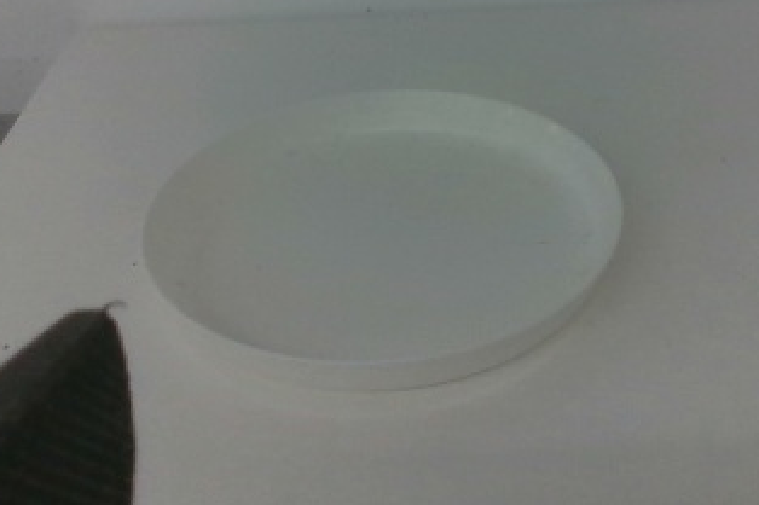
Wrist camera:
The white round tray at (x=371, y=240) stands 19 millimeters high.
